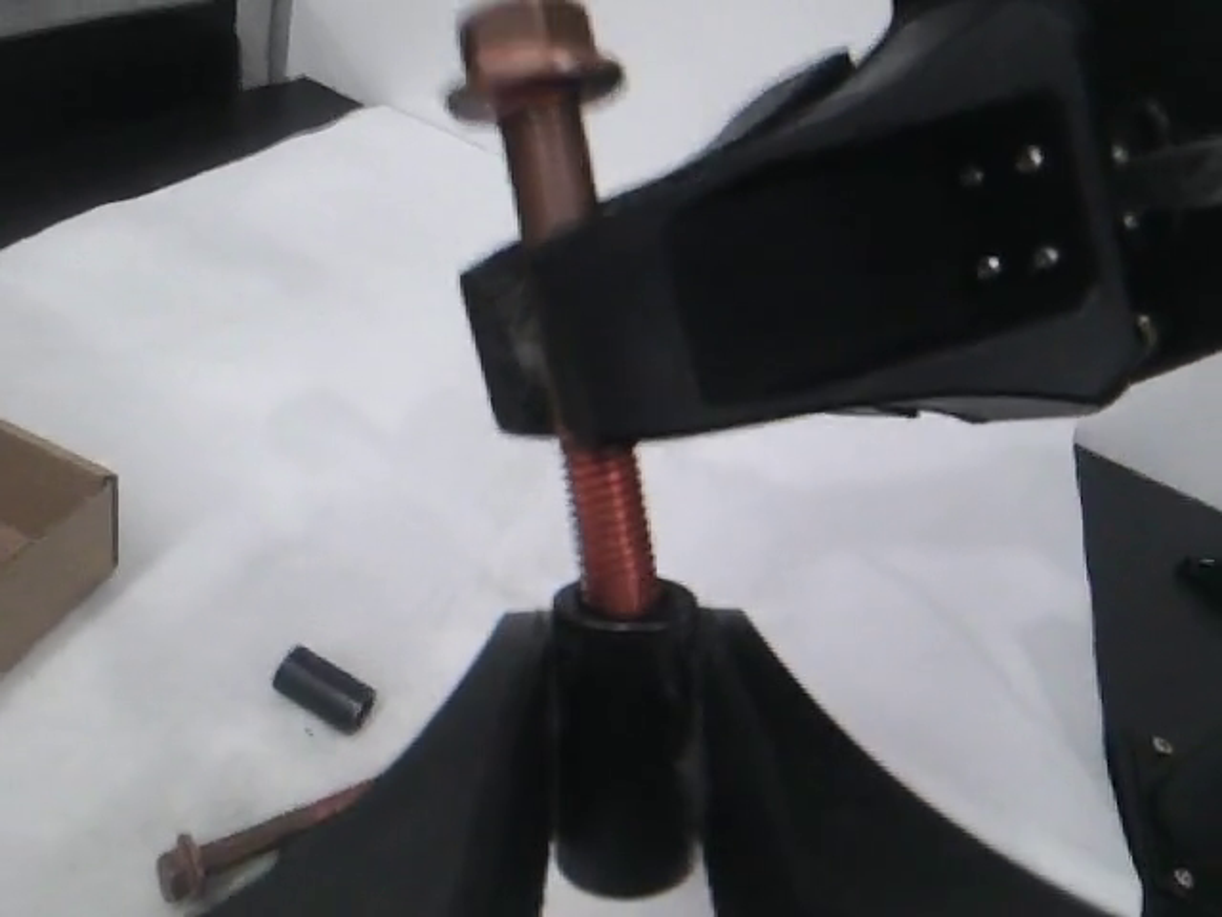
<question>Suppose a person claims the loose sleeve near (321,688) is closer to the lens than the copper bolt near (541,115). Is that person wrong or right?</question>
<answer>wrong</answer>
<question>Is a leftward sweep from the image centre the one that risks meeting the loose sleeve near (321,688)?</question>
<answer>yes</answer>
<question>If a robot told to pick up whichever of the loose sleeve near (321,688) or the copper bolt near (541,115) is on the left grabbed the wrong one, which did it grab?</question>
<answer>the copper bolt</answer>
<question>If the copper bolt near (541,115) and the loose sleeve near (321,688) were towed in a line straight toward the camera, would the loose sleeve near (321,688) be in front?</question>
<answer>no</answer>
